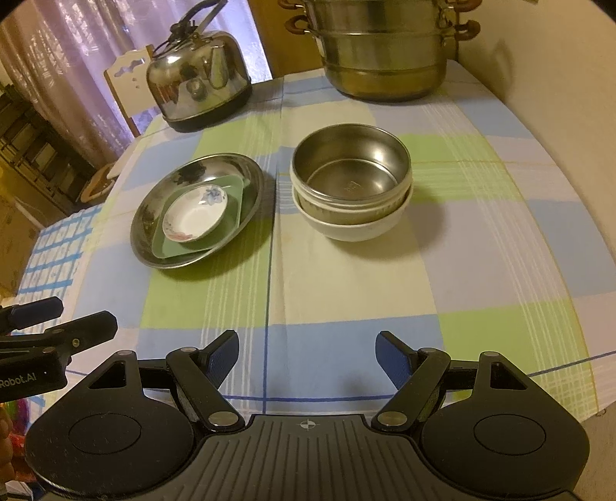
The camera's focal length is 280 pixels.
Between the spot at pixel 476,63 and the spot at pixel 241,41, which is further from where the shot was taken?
the spot at pixel 241,41
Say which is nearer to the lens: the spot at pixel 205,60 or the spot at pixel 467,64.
the spot at pixel 205,60
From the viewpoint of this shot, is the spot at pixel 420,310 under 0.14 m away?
no
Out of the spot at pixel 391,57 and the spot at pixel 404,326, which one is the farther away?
the spot at pixel 391,57
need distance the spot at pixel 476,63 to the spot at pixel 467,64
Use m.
0.043 m
